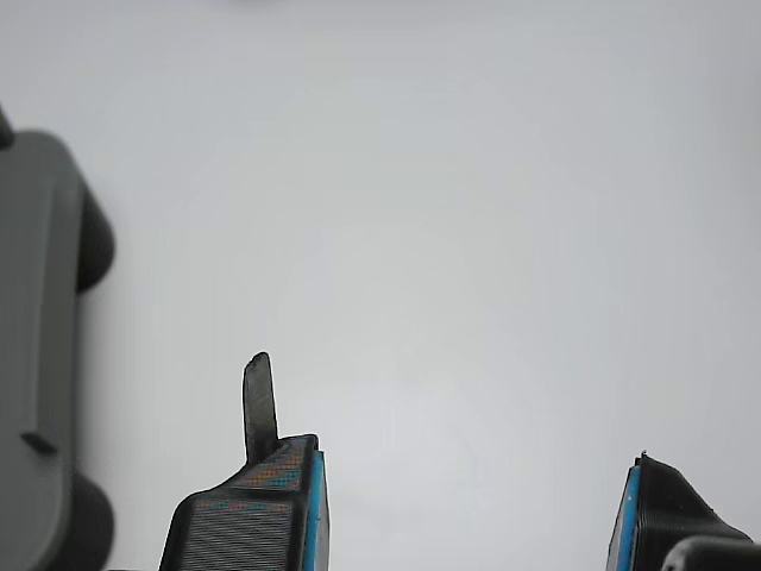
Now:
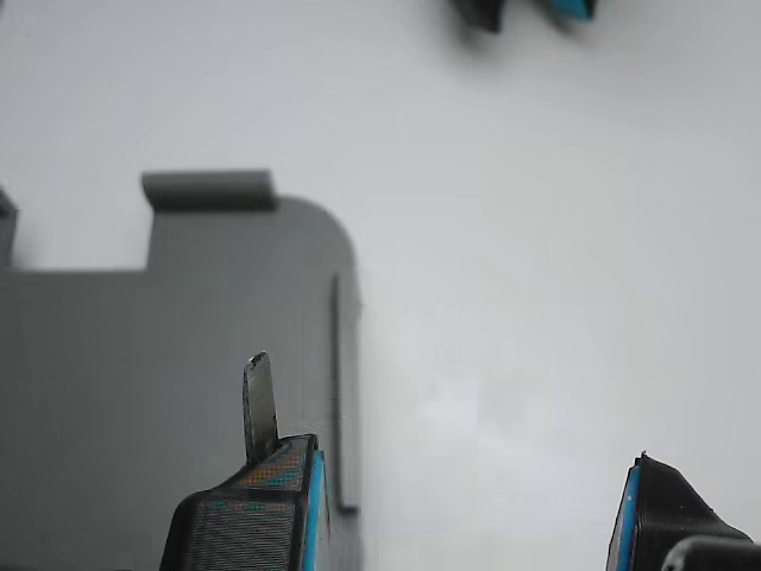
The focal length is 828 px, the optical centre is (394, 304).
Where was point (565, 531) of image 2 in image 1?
[361, 459]
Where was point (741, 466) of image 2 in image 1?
[592, 365]
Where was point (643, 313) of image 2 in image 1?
[443, 202]
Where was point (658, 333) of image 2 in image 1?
[462, 221]
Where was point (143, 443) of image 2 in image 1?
out of view
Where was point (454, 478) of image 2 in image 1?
[223, 407]
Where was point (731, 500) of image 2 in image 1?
[585, 407]
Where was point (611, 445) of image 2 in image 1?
[411, 353]
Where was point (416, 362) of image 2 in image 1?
[179, 285]
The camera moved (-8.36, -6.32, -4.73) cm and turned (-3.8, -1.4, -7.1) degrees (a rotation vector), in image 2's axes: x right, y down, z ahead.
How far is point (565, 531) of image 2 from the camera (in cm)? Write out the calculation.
Same point in image 1: (361, 459)
Lens distortion: too large to triangulate
Depth by eye ≈ 33.4 cm
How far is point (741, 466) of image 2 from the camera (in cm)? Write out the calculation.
Same point in image 1: (592, 365)
Lens distortion: too large to triangulate
Depth by eye ≈ 34.3 cm
